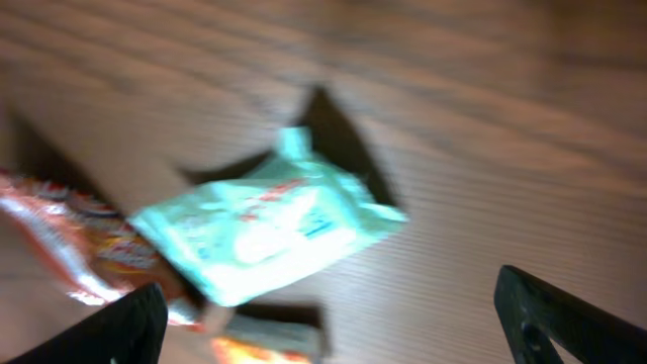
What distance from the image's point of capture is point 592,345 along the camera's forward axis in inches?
2.48

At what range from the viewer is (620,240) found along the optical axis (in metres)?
0.163

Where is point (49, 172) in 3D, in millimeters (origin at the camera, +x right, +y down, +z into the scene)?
(-185, -6, 221)

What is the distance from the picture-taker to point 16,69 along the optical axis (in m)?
0.187

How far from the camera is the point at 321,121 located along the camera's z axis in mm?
164

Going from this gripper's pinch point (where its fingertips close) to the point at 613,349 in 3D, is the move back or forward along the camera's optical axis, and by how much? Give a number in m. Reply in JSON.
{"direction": "back", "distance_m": 0.035}

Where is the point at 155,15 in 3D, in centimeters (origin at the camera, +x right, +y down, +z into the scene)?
(-7.9, -7.9, 15.6)

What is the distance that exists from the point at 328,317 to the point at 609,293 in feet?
0.547

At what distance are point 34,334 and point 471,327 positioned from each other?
42.0 cm

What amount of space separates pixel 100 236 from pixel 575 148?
27.3 centimetres

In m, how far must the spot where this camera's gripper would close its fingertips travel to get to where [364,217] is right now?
0.079

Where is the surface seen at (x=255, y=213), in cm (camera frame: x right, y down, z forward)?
(-3.3, 1.7, 16.5)

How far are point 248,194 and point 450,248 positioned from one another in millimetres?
116

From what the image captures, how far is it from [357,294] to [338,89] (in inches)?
5.31

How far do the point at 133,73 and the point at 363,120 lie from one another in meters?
0.124

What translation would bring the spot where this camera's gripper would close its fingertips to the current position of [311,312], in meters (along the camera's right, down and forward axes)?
(-0.006, 0.060, 0.140)

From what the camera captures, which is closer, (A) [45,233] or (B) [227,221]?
(B) [227,221]

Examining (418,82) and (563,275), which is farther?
(563,275)

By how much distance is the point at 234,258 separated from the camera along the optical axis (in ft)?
0.570

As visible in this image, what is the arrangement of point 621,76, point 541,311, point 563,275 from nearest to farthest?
point 541,311, point 621,76, point 563,275

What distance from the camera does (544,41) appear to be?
0.427ft

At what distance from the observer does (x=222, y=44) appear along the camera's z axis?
15.6 cm

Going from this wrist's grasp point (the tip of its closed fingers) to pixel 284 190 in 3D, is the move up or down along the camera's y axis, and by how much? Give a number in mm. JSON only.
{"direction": "up", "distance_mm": 30}

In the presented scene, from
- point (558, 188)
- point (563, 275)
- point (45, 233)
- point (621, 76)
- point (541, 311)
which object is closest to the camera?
point (541, 311)

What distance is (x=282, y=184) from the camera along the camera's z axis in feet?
0.531

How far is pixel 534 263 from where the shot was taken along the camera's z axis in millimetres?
179

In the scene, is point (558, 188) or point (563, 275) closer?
point (558, 188)
